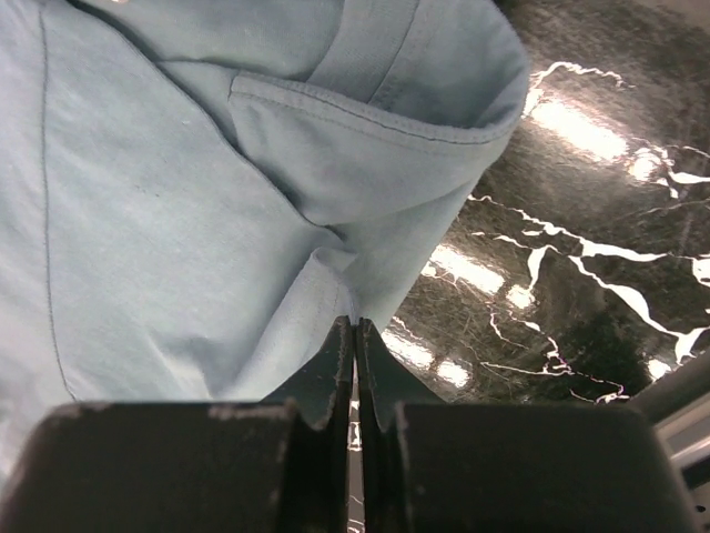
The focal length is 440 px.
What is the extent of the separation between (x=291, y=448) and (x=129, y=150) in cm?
17.3

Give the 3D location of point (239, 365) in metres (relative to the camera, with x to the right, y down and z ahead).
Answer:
(-0.063, 0.050, 0.227)

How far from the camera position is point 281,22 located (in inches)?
5.51

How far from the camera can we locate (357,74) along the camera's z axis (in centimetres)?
14.4

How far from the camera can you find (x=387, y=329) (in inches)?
8.21

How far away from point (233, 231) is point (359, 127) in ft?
0.240

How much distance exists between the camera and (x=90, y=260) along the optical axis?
0.694ft

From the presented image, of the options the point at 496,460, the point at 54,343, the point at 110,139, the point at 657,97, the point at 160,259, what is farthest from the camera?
the point at 54,343

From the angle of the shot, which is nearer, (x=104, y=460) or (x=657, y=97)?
(x=104, y=460)

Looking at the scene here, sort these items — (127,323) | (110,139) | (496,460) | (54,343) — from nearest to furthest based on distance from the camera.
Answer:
(496,460), (110,139), (127,323), (54,343)

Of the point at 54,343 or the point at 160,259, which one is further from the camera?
the point at 54,343

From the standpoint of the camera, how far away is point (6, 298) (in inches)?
9.22

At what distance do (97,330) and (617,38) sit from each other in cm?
27.1

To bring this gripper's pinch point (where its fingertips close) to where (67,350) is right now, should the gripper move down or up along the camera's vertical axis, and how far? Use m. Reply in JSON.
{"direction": "down", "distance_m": 0.028}

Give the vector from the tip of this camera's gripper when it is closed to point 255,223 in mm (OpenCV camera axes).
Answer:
(-40, -38, 26)

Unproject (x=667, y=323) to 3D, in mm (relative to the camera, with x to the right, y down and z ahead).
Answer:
(127, 22, 177)

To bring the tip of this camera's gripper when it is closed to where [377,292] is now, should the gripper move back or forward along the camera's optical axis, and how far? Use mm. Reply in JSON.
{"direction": "forward", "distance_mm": 38}

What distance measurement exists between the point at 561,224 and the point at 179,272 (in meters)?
0.167

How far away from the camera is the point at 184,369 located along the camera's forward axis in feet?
0.781

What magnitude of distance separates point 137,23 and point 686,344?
24.5 cm

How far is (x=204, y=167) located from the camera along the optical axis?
168mm

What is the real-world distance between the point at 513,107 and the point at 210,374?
0.643 ft

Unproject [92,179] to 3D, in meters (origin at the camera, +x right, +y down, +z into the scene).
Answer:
(-0.114, -0.039, 0.183)

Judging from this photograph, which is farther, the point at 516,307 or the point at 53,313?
the point at 53,313

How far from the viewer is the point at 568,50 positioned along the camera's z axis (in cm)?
13.3

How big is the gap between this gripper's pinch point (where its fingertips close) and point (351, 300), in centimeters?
2.6

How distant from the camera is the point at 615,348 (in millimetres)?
189
